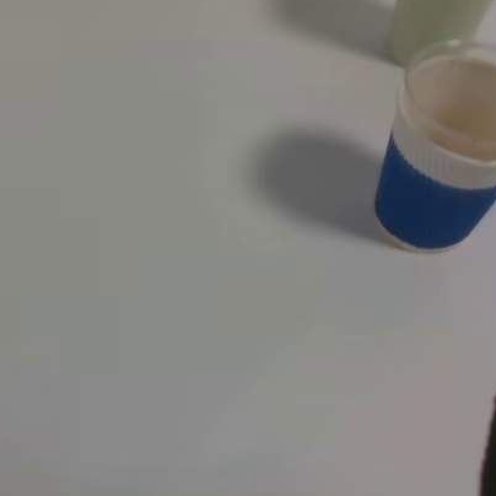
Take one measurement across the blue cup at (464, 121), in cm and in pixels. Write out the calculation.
Physical size ≈ 10.7 cm
Edges: (436, 250), (482, 44)
Size in pixels = √((482 - 436)² + (250 - 44)²) = 211 px
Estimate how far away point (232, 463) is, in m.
0.348
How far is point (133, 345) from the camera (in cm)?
38.2
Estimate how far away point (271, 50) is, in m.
0.506
